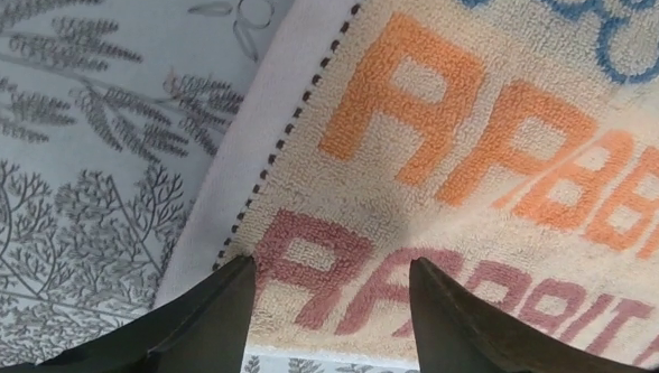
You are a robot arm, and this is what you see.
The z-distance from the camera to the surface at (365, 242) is 15.5 centimeters.
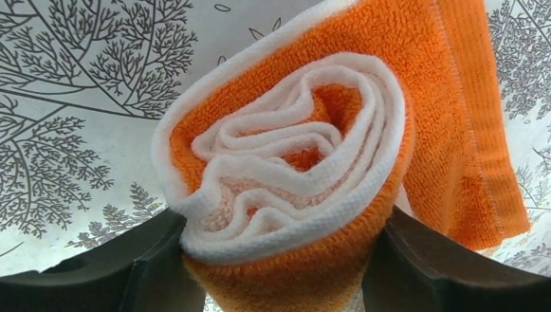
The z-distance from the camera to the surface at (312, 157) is 11.3 centimeters.
